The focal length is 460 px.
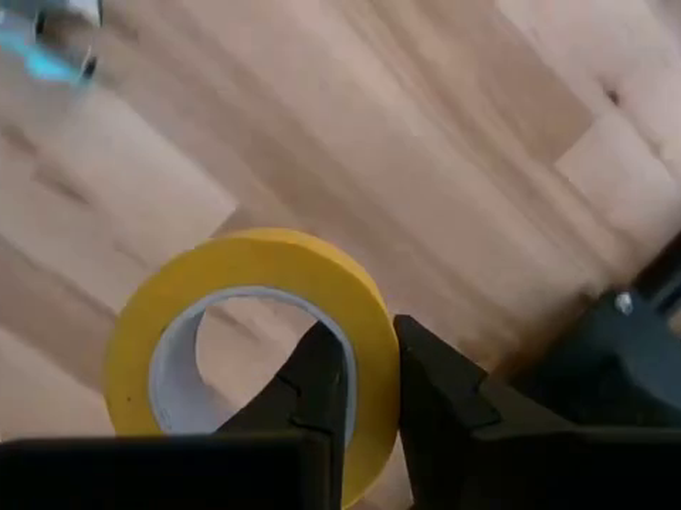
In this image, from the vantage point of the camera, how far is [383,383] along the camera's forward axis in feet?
0.302

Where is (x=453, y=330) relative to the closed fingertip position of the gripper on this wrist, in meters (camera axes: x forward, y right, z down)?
(0.157, 0.058, 0.025)

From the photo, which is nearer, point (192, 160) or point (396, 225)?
point (192, 160)

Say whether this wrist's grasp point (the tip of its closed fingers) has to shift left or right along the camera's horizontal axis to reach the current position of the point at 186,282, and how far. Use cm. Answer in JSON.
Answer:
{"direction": "left", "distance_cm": 3.9}

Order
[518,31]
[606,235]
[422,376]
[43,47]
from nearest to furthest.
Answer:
[422,376], [43,47], [518,31], [606,235]

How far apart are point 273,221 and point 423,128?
9.3 cm

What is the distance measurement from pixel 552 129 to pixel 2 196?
0.947ft

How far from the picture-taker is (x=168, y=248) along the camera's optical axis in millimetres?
237

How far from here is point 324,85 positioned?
0.232 meters

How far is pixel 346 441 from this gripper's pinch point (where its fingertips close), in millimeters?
26

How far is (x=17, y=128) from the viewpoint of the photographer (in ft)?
0.714

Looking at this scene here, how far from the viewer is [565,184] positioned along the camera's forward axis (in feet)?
0.850

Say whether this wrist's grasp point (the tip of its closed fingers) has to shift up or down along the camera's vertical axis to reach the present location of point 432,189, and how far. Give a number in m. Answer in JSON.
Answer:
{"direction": "up", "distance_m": 0.054}

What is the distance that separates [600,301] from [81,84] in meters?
0.295

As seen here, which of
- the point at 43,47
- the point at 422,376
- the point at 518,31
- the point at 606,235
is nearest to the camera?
the point at 422,376

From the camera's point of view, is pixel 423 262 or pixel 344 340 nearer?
pixel 344 340

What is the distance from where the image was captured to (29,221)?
0.742ft

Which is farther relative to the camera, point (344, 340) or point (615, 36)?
point (615, 36)

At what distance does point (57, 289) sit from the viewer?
0.234m

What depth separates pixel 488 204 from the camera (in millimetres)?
255

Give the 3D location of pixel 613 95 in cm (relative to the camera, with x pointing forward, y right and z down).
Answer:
(25.3, 14.9, -8.7)

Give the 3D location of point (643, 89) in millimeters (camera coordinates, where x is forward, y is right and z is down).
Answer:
(254, 166, -91)

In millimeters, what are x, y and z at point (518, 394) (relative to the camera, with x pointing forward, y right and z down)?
(69, 27, 21)

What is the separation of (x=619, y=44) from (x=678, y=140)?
0.067 meters

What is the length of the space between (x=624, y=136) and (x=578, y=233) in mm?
59

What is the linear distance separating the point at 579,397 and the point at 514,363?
4.1cm

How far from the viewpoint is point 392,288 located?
257 millimetres
